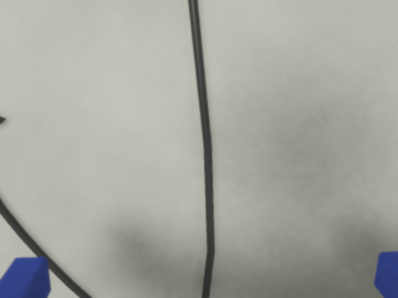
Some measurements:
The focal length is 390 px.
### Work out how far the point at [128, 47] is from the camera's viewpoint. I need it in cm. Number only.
13.2

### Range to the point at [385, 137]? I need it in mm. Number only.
148

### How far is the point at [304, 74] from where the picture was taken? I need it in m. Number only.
0.139

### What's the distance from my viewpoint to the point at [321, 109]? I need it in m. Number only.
0.143

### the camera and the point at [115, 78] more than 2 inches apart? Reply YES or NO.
YES.

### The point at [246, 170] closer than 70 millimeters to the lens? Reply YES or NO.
NO.

